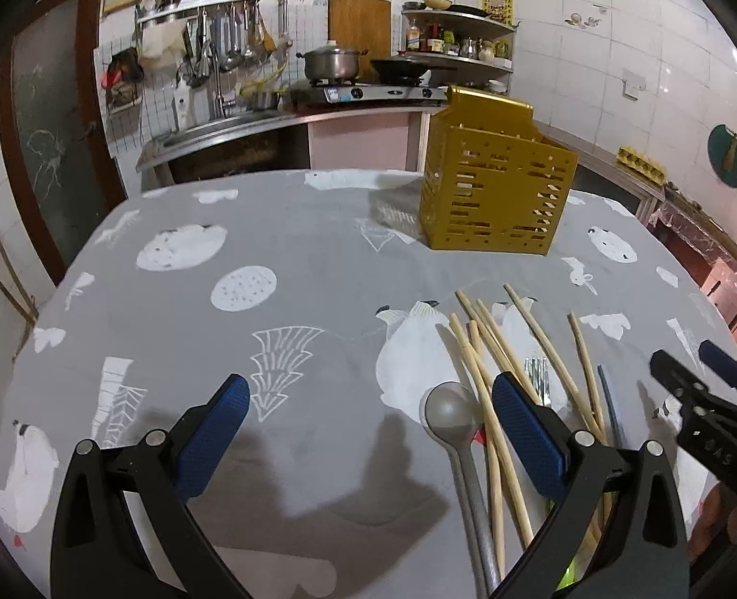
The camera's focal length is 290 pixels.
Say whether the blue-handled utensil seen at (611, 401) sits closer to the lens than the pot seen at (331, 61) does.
Yes

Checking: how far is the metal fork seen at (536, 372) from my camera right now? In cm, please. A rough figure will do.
19 cm

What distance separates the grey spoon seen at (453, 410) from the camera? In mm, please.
168 mm

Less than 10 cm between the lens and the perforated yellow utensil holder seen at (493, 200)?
No

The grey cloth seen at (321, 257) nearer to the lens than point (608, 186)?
Yes

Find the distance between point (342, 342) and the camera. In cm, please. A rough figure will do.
21 cm

